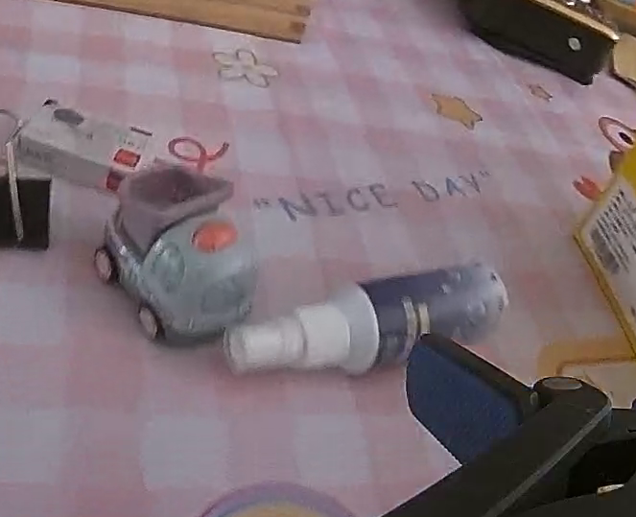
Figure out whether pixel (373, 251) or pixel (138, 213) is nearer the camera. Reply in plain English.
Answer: Pixel (138, 213), it seems.
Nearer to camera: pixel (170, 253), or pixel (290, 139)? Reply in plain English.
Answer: The closer one is pixel (170, 253).
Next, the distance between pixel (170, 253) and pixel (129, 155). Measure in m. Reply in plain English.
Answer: Best guess: 0.074 m.
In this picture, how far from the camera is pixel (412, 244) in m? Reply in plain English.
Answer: Estimated at 0.345 m.
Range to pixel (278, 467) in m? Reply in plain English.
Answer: It's 0.239 m away.
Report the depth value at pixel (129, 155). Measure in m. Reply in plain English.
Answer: I'd estimate 0.295 m.
